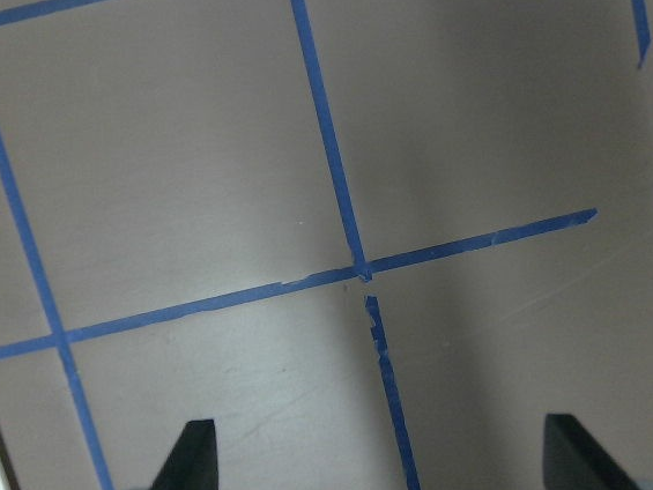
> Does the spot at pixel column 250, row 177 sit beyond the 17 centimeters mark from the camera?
yes
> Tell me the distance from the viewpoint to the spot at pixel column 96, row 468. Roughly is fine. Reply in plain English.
From the lens, the spot at pixel column 96, row 468 is about 44 centimeters away.
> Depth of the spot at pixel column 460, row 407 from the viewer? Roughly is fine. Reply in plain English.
In camera coordinates, the spot at pixel column 460, row 407 has a depth of 43 centimeters.
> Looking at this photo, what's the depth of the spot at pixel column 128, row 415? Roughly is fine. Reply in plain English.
From the viewpoint of this photo, the spot at pixel column 128, row 415 is 43 centimeters away.
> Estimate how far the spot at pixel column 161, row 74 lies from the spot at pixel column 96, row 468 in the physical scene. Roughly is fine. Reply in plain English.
The segment joining the spot at pixel column 96, row 468 and the spot at pixel column 161, row 74 has a length of 32 centimeters.
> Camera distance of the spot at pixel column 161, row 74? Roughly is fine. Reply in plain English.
The spot at pixel column 161, row 74 sits 40 centimeters from the camera.
